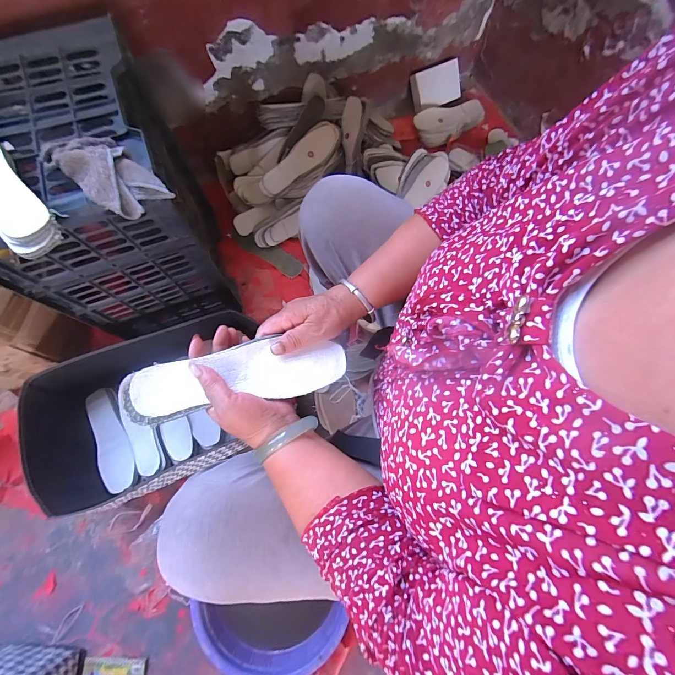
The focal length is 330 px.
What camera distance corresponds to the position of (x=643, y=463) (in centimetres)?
13.1

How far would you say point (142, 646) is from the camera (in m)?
0.667

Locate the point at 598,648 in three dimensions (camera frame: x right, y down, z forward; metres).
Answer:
(0.103, 0.123, 0.130)

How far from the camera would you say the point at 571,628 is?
14.0 cm

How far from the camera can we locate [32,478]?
59.3 cm

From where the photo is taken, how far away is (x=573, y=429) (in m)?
0.156

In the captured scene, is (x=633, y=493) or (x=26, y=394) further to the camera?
(x=26, y=394)

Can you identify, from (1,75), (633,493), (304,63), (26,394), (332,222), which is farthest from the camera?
(304,63)

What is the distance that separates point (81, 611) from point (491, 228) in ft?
3.337

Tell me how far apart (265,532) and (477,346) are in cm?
26.6

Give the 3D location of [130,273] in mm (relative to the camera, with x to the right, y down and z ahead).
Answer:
(-363, -112, 579)

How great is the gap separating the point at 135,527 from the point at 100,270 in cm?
56.3

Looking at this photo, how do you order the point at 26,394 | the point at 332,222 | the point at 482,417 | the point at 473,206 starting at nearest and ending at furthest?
the point at 482,417, the point at 473,206, the point at 332,222, the point at 26,394

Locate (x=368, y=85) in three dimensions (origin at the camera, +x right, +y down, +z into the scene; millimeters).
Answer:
(92, -743, 972)

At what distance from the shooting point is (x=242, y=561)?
12.02 inches

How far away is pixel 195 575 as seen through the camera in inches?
11.68

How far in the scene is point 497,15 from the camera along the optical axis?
3.017ft

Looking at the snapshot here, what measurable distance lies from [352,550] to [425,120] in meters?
1.147

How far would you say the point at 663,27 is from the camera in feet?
2.186

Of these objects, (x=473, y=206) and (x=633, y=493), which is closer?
(x=633, y=493)

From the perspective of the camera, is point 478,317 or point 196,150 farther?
point 196,150

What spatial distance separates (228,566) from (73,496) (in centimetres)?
51.3

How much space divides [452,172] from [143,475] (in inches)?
43.98
